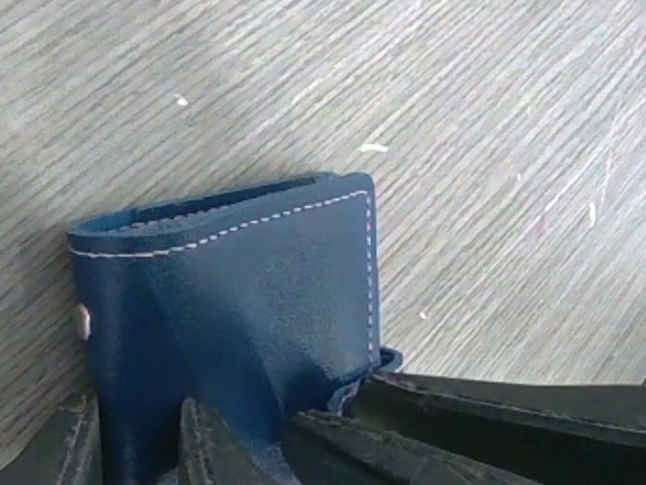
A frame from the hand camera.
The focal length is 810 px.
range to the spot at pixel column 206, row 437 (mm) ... 117
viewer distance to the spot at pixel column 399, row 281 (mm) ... 219
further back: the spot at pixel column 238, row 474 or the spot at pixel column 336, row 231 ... spot at pixel column 336, row 231
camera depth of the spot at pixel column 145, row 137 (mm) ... 149
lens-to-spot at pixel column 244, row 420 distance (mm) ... 154
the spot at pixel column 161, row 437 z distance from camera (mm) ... 139
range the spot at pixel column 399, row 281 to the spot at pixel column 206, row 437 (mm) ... 109
